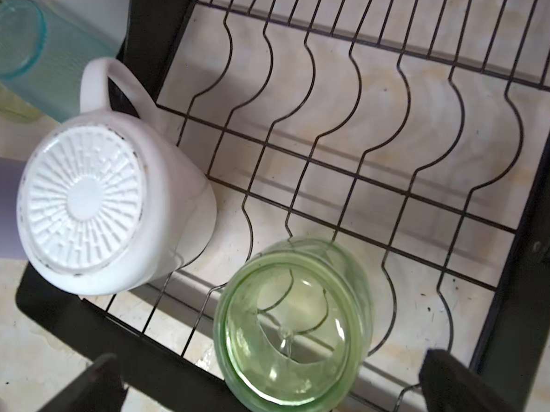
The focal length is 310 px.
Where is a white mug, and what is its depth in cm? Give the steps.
Pixel: (115, 206)
Opposite edges: (55, 129), (157, 276)
Span in pixels = √((157 - 55)² + (276 - 129)²) = 179 px
True span ≈ 9.2 cm
Distance from the camera = focal length · true span / span in pixels = 310 · 9.2 / 179 = 15.9 cm
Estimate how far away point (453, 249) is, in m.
0.203
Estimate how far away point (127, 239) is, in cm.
15.4
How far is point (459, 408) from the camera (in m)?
0.079
